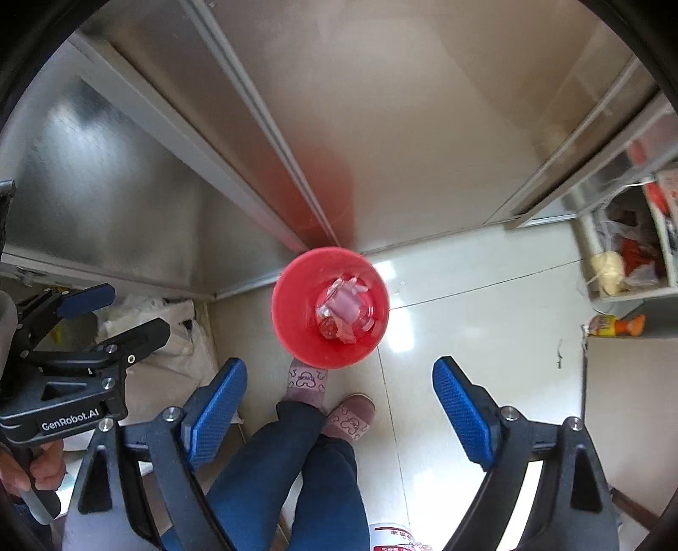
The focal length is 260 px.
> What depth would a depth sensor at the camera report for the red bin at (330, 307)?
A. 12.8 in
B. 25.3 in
B
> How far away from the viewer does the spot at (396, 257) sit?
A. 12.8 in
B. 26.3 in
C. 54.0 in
B
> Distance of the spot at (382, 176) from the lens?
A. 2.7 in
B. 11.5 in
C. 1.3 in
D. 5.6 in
B
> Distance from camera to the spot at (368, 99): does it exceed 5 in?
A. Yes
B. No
A
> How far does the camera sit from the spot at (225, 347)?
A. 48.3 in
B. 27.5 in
B
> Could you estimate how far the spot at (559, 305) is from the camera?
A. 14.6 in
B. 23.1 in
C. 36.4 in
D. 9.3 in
B
